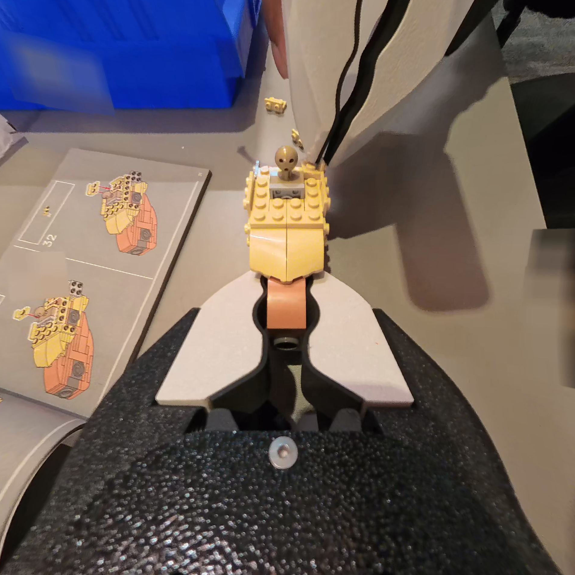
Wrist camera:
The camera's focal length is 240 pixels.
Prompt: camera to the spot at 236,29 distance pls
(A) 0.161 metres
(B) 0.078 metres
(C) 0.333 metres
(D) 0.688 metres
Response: A

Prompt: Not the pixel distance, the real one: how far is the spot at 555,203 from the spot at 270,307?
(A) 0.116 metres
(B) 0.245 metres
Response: B

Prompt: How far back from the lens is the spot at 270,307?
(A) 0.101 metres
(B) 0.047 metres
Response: A

